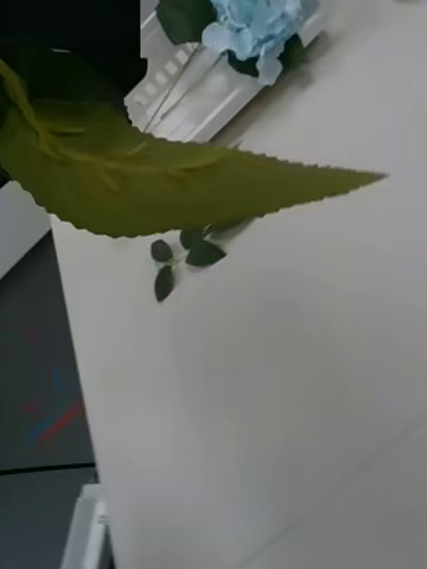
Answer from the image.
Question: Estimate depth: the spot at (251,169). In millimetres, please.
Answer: 95mm

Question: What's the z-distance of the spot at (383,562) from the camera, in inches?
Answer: 14.0in

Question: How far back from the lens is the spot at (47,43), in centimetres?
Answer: 12.6cm

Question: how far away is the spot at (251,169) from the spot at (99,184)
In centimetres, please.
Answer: 2.7cm

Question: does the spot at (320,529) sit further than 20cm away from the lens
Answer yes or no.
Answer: yes

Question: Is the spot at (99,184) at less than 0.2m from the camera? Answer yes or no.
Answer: yes

